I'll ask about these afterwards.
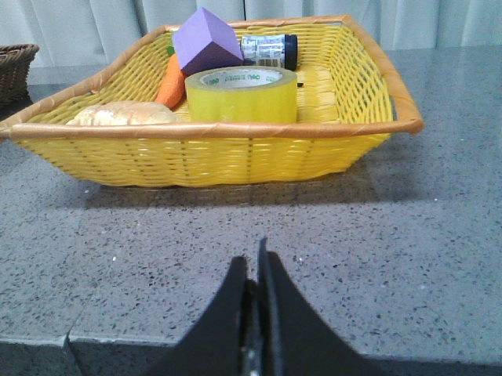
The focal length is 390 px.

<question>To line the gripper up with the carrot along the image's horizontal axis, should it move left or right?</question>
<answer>left</answer>
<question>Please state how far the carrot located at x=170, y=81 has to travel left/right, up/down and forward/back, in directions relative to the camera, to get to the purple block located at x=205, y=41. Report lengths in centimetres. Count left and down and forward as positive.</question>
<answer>(-4.4, -4.5, -1.0)</answer>
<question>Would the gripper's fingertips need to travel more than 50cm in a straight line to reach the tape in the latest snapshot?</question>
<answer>no</answer>
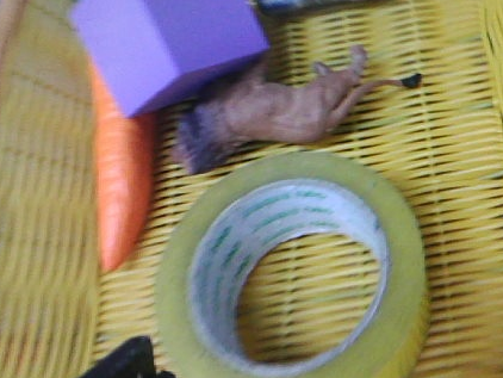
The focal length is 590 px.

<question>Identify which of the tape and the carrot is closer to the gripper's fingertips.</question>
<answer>tape</answer>
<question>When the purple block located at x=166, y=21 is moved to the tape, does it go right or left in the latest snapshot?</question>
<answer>right</answer>
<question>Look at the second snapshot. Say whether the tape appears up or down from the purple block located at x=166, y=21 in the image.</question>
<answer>down</answer>
